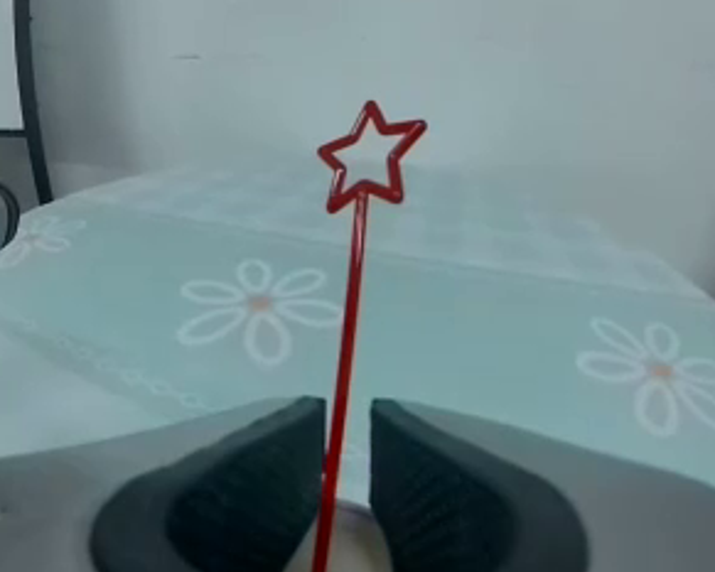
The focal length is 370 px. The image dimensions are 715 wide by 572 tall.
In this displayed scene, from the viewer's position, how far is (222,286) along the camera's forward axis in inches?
14.50

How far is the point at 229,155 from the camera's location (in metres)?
0.890

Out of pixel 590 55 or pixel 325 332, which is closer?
pixel 325 332

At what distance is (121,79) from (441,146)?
0.903 m

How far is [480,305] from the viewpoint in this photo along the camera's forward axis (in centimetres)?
36.8

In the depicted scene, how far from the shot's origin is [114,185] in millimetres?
600

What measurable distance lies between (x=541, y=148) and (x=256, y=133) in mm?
677

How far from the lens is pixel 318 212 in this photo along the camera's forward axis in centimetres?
54.0

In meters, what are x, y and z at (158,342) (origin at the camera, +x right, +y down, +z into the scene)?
(-0.166, 0.052, 0.293)

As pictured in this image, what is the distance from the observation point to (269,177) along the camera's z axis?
2.195 ft

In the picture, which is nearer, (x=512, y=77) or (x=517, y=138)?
(x=512, y=77)

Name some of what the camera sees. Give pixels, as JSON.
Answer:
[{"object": "star stick", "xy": [350, 327]}]

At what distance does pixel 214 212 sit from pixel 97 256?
0.181 meters

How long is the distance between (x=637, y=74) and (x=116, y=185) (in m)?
1.090

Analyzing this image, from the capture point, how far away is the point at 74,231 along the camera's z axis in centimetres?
43.9

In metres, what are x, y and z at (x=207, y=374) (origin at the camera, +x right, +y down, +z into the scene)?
(-0.112, 0.069, 0.272)

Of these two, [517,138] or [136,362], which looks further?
[517,138]

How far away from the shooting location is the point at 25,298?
312 mm
